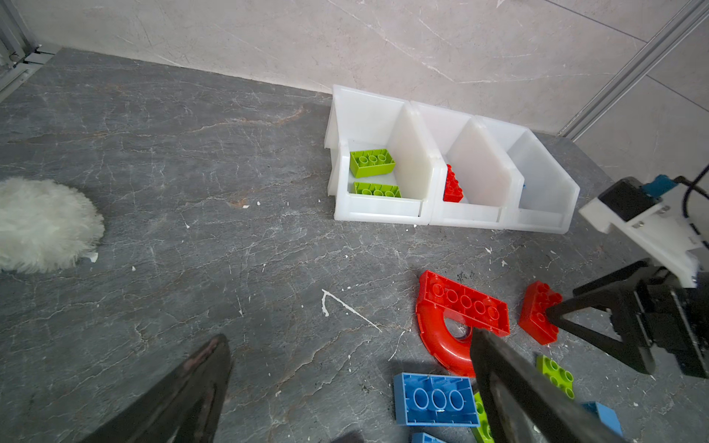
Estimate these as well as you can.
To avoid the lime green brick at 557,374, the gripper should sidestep left.
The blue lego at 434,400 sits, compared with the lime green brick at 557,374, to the left in the photo.
